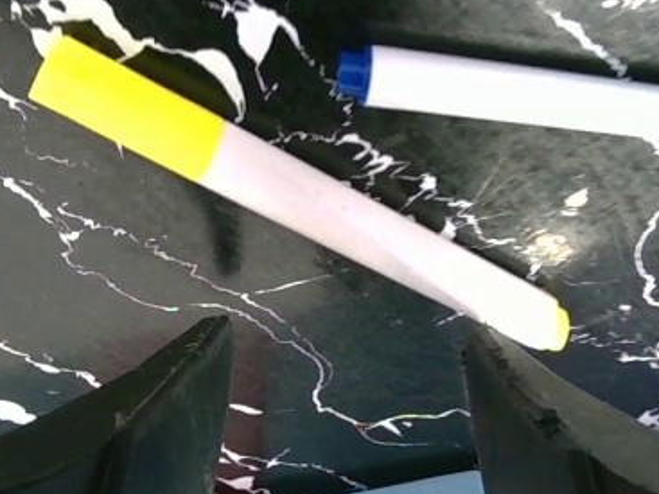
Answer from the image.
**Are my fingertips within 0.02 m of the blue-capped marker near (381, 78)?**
No.

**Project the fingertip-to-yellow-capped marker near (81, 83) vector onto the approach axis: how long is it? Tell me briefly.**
Around 0.01 m forward.

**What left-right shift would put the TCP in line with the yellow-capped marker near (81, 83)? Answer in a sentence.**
That's 0.04 m left.

